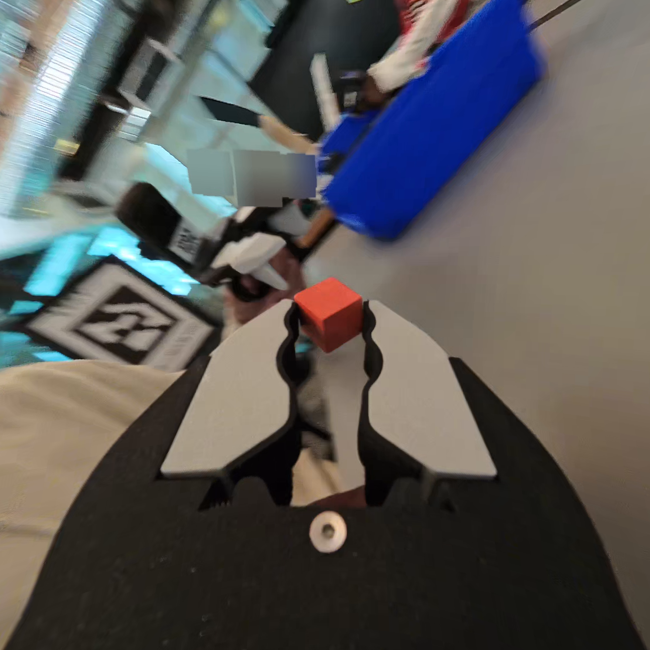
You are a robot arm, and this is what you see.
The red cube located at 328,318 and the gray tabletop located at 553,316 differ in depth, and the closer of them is the red cube.
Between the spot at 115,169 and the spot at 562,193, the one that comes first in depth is the spot at 562,193.
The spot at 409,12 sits 104 centimeters from the camera.
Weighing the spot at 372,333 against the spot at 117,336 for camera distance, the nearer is the spot at 372,333.
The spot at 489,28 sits 33 centimeters from the camera.
